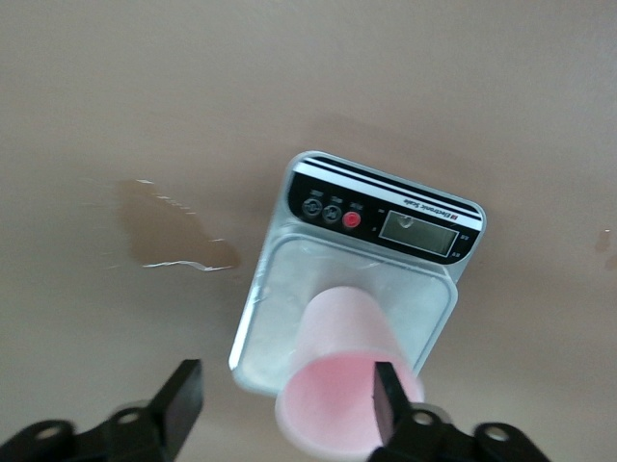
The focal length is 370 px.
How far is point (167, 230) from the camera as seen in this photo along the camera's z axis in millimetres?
285

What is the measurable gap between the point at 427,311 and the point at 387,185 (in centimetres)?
10.4

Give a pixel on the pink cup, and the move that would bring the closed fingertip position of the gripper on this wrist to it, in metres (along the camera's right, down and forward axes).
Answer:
(339, 359), offset (0.026, 0.006, 0.040)

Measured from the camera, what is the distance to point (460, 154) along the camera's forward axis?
26.2 cm

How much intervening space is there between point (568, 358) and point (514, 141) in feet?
0.711

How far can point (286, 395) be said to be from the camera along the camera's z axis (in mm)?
200

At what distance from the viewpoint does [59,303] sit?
312mm

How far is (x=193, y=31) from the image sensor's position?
0.753ft

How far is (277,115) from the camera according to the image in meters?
0.251

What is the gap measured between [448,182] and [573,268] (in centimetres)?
13.2

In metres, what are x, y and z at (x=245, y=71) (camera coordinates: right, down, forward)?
(-0.043, -0.105, 0.239)

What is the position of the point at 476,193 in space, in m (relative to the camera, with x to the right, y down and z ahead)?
(0.121, -0.030, 0.273)

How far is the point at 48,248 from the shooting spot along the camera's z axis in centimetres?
29.1

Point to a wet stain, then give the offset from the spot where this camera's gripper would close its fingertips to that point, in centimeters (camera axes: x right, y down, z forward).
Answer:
(174,232), offset (-9.4, -6.4, 12.1)

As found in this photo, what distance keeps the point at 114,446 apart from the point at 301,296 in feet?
0.612

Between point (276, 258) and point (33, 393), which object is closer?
point (276, 258)

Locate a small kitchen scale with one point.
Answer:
[386,217]

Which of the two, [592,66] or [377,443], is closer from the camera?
[377,443]

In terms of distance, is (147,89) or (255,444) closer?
(147,89)

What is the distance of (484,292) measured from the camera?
1.012 ft
